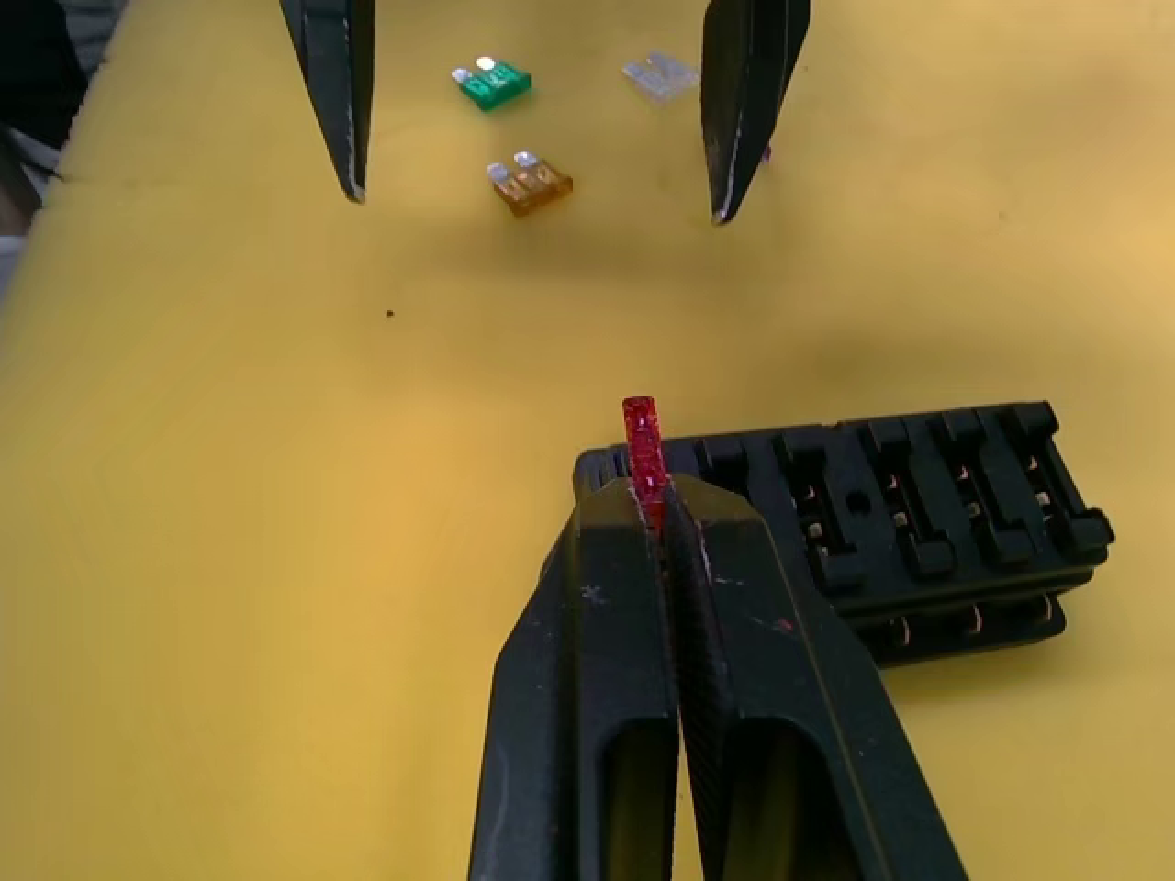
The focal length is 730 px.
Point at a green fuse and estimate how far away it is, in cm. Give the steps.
Location: (491, 83)
Edges: (464, 94), (518, 69)
Apparent size = √((518 - 464)² + (94 - 69)²) = 60 px
Real size ≈ 1.8 cm
Distance = focal length · real size / apparent size = 730 · 1.8 / 60 = 21.9 cm
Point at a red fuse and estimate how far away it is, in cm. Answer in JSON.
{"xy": [639, 441], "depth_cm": 10.5}
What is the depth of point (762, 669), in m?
0.061
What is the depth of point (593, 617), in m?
0.065
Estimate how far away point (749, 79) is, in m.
0.132
